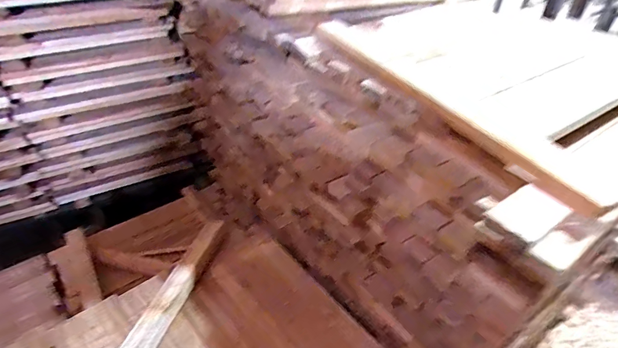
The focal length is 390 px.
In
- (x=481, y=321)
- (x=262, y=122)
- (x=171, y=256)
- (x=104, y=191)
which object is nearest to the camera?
(x=481, y=321)

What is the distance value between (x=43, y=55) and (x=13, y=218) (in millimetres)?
575

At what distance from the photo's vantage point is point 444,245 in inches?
19.93

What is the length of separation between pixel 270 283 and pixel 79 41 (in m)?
0.965

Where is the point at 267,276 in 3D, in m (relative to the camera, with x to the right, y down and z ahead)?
(-0.091, 0.225, 0.862)

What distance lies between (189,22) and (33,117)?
55.6 centimetres

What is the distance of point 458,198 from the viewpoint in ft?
1.561

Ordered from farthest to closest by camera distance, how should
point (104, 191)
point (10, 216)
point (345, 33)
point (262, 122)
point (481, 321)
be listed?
point (104, 191), point (10, 216), point (262, 122), point (345, 33), point (481, 321)

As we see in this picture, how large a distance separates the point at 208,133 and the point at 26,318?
26.87 inches

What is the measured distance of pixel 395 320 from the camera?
2.336 ft

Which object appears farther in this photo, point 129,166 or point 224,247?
point 129,166

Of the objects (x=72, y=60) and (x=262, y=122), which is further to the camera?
(x=72, y=60)

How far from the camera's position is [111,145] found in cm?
137.0

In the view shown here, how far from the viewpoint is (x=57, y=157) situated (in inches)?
50.96

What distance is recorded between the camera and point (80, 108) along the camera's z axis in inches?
50.48

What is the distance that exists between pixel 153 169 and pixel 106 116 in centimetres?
27.3

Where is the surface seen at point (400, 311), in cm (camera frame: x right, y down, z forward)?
(16.4, 24.6, 70.3)

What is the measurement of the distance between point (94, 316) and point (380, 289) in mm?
543

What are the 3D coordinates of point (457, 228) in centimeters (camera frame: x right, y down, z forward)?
(18.6, 6.8, 49.0)

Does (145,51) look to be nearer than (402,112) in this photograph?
No

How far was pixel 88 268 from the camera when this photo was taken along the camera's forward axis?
1.113 m

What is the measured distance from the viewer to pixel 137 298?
77.3 cm

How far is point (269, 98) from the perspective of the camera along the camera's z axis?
0.771m
